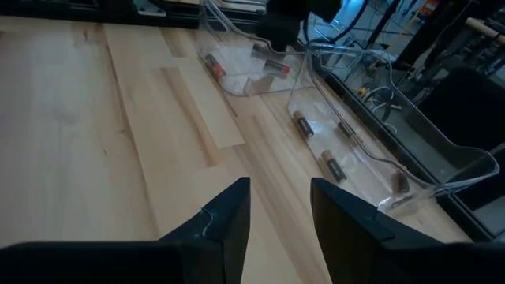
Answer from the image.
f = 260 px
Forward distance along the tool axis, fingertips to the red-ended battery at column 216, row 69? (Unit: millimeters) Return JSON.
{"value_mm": 356}

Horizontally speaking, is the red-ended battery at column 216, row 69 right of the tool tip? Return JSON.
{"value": false}

